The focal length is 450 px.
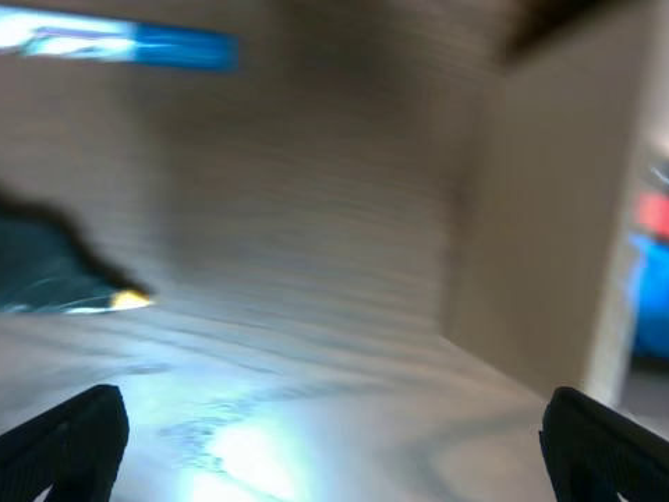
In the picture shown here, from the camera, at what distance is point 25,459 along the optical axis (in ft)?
0.216

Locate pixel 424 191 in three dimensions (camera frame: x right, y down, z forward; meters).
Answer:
(0.044, -0.029, 0.221)

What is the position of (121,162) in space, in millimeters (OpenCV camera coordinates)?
(-90, -38, 190)

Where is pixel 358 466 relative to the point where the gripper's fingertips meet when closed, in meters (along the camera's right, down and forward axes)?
(0.014, 0.074, 0.130)

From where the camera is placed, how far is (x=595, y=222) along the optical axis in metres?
0.140

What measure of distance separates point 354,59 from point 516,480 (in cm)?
23.5

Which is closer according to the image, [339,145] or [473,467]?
[339,145]

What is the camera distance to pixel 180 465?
0.206m

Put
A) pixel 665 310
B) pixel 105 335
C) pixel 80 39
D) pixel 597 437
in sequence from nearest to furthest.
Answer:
pixel 597 437, pixel 80 39, pixel 105 335, pixel 665 310

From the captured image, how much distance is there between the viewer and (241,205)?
20.3 cm

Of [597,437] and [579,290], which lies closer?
[597,437]

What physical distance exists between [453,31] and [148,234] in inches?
6.75

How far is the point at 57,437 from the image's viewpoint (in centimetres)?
7.3

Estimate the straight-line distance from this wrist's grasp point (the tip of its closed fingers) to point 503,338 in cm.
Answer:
10.7

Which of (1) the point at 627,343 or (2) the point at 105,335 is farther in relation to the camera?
(1) the point at 627,343

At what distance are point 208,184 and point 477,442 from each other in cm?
18.9

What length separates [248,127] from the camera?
201 mm

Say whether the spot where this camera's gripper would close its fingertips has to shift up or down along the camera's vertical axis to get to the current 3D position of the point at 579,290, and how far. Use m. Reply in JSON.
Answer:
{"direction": "up", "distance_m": 0.021}

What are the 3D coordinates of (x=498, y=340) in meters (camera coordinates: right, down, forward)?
(0.066, 0.036, 0.181)

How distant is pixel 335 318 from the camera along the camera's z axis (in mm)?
216

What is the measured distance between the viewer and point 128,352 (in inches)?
7.76

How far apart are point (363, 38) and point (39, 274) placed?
0.170 metres

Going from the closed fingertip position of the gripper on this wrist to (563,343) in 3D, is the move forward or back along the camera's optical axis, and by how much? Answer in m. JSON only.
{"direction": "forward", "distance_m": 0.051}

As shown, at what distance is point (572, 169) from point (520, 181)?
0.099ft

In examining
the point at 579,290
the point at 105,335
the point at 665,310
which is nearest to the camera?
the point at 579,290

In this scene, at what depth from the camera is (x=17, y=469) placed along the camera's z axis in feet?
0.211

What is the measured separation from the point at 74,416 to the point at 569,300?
0.458 feet
